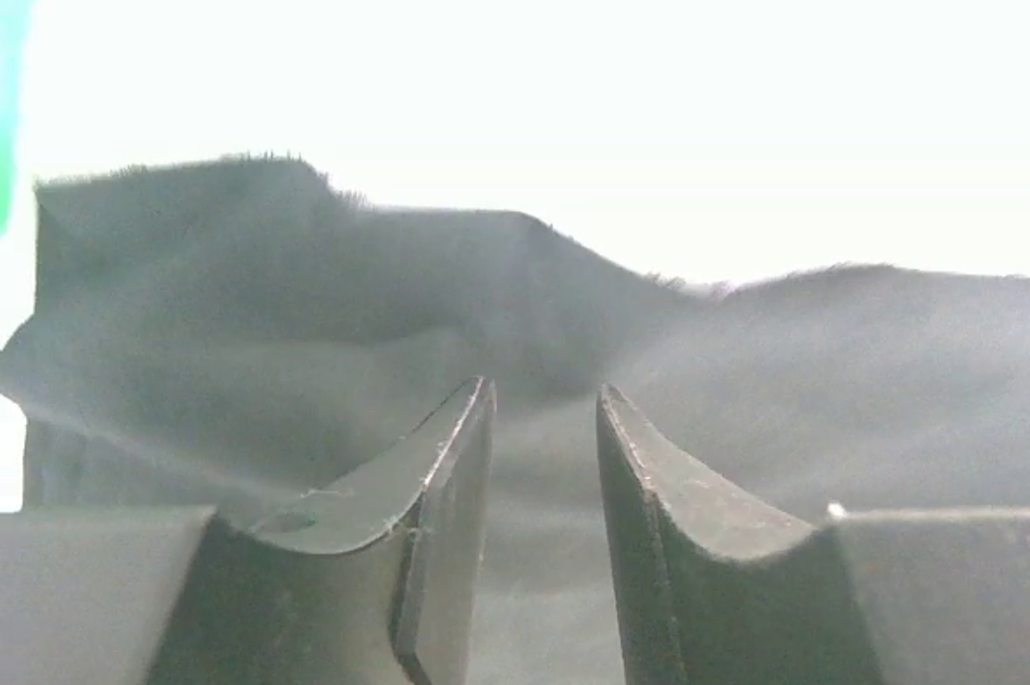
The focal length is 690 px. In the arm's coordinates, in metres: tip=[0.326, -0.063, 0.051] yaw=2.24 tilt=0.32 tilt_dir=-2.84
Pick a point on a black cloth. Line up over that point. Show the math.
Black cloth: at (238, 318)
Going straight down, the gripper lands at: (528, 328)
Error right in the picture ~ -0.070 m
Error up in the picture ~ 0.007 m
Picture right, in the arm's axes = (cos(yaw), sin(yaw)) = (cos(2.24), sin(2.24)) = (-0.620, 0.784)
Picture up, in the arm's axes = (-sin(yaw), cos(yaw)) = (-0.784, -0.620)
Move = error right * picture right + error up * picture up = -0.070 * (-0.620, 0.784) + 0.007 * (-0.784, -0.620) = (0.038, -0.059) m
Goal = tip + move = (0.326, -0.063) + (0.038, -0.059) = (0.364, -0.122) m
Distance to move = sqrt(0.038**2 + (-0.059)**2) = 0.070 m
Lined up already (within 0.02 m)? 0.070 >= 0.02, so no
